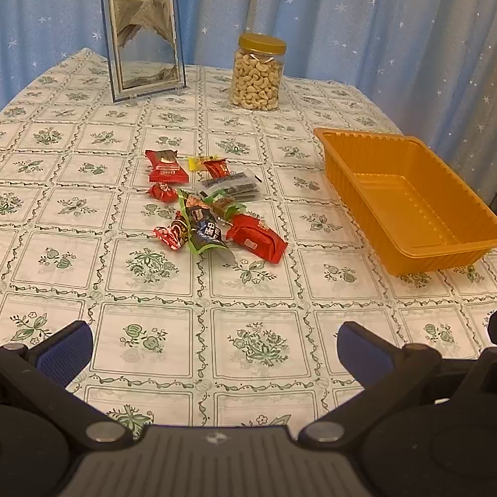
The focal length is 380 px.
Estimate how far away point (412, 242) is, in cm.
45.2
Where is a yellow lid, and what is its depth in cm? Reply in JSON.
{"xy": [251, 41], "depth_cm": 63.4}
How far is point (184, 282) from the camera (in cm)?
36.6
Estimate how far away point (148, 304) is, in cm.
34.1
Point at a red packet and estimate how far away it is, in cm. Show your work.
Location: (249, 231)
Endpoints: (232, 223), (283, 252)
Size in the image = √((283 − 232)² + (252 − 223)²) = 59 px
Actual size ≈ 6.4 cm
Distance = focal length × actual size ÷ size in the image = 380 × 6.4 ÷ 59 = 41.2 cm
